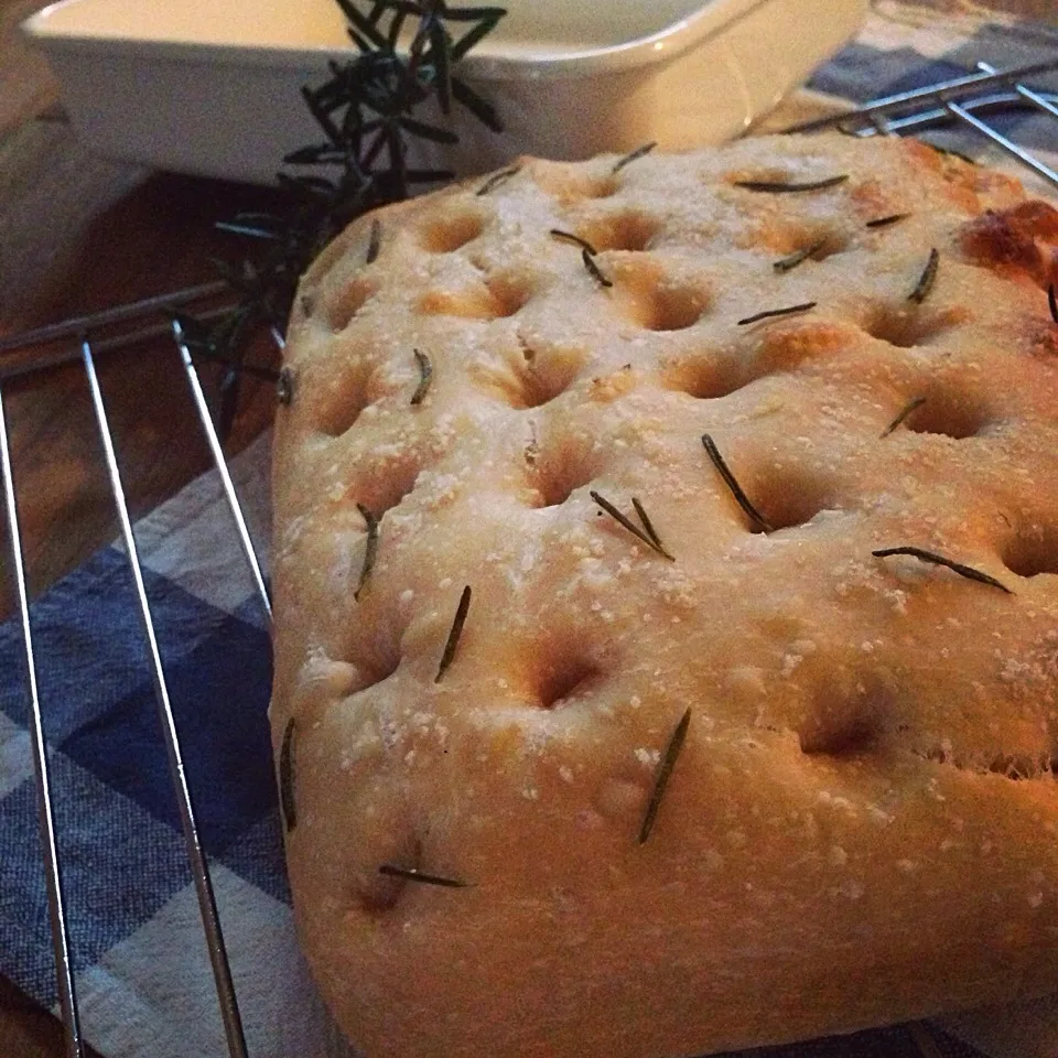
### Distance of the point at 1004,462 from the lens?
30.4cm

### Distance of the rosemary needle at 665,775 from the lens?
26.8cm

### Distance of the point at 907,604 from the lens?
28.1cm

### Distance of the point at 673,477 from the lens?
30.6cm

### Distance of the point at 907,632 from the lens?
27.9cm

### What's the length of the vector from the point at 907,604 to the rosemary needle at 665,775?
4.8cm

